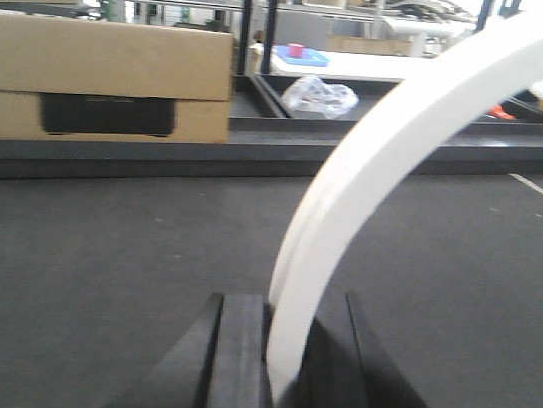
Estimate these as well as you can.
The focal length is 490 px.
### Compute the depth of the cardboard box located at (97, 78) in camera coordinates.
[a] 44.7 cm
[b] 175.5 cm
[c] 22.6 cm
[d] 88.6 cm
d

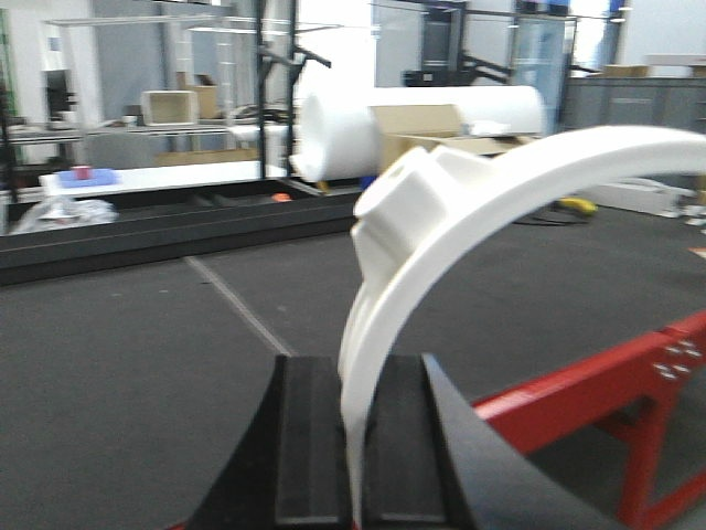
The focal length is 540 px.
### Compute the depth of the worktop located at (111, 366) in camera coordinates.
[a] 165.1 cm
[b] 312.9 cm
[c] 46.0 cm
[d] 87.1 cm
d

